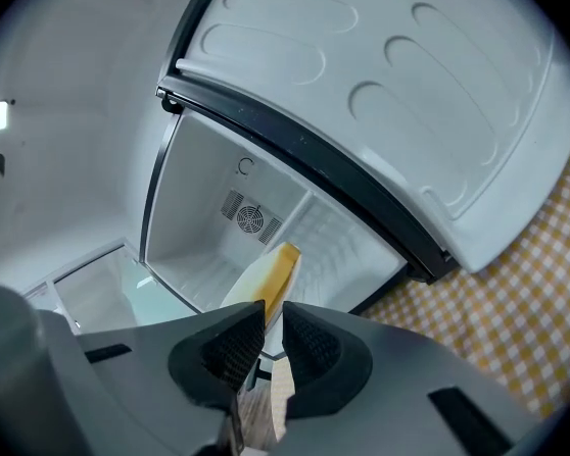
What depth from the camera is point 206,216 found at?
451 millimetres

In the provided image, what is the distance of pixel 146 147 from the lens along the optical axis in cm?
97.2

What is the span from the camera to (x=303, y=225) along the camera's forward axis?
1.393 ft

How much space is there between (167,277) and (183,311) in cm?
146.2

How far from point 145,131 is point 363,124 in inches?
66.57

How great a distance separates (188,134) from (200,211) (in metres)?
0.237

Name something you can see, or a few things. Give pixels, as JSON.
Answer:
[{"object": "bread", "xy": [277, 273]}]

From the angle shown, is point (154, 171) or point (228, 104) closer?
point (228, 104)

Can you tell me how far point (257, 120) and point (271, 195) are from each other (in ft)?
0.934

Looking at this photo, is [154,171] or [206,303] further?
[206,303]

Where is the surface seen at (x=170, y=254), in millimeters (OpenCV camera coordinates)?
(-314, 73, 358)

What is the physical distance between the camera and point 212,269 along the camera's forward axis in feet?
1.396

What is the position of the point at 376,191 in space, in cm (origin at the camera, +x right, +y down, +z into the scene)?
(8.3, -3.3, 12.9)

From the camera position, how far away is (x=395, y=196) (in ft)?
0.416

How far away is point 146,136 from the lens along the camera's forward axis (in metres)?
0.932

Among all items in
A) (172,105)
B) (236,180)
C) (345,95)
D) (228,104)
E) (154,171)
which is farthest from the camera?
(236,180)

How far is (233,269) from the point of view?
1.556 feet

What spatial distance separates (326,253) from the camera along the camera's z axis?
0.434 meters
